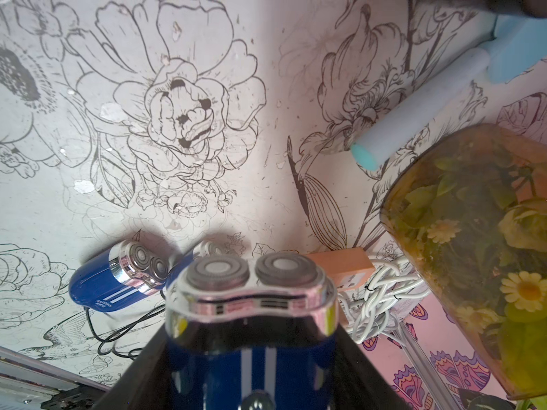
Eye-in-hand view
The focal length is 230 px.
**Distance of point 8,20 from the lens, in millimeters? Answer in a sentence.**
From the lens, point 8,20 is about 89 millimeters away.

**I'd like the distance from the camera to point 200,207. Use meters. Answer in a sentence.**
From where the picture was taken, point 200,207 is about 0.193 meters away.

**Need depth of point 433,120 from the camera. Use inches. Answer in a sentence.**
Point 433,120 is at a depth of 8.4 inches.

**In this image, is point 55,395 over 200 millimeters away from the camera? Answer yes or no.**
yes

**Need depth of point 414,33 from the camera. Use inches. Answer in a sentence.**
The camera is separated from point 414,33 by 6.2 inches.

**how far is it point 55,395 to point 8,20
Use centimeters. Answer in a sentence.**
The distance from point 55,395 to point 8,20 is 49.8 centimeters.

